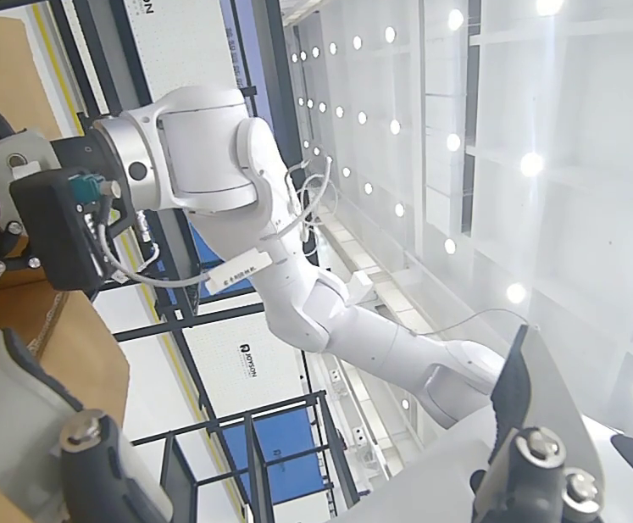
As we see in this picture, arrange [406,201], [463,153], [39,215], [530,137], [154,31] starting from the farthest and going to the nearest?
1. [406,201]
2. [463,153]
3. [530,137]
4. [154,31]
5. [39,215]

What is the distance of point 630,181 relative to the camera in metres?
4.13

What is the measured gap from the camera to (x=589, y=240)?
457.2 cm

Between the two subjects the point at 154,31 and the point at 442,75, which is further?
the point at 442,75

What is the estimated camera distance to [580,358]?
459.6 cm

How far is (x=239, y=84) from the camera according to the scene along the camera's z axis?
9.176 ft

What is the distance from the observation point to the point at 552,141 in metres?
4.73

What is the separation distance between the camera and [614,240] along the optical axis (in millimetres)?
4335

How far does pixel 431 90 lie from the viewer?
19.691 feet

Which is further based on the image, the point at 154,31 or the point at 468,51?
the point at 468,51

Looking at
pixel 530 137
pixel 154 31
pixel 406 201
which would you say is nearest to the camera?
pixel 154 31

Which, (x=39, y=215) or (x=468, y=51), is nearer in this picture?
(x=39, y=215)

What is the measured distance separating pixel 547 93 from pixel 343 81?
12.681 ft

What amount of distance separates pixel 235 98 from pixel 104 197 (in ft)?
0.55

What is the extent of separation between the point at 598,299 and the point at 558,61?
2666 mm

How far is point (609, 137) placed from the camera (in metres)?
4.24

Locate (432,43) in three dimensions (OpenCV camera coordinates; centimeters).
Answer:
(158.4, -295.7, 581.2)

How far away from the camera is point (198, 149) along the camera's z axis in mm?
361

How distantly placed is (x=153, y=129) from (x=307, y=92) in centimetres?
787.3

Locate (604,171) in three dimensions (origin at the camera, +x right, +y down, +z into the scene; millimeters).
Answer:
(3078, -967, 4336)

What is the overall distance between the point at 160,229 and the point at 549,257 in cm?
518.1

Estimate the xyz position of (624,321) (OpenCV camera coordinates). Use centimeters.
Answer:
(339.1, 64.2, 426.4)

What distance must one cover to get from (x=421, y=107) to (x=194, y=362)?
491.4cm
